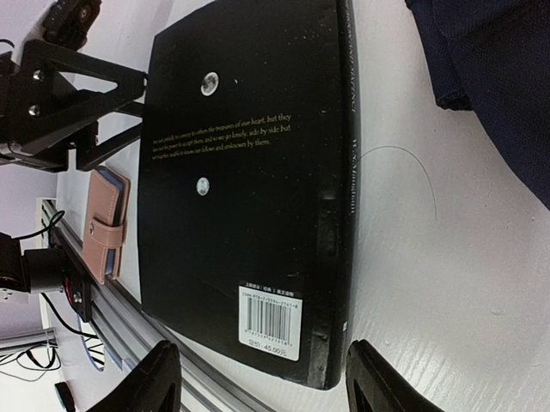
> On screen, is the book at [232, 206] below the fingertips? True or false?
False
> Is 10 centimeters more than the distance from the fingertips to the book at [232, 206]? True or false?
True
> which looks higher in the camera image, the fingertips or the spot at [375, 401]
The fingertips
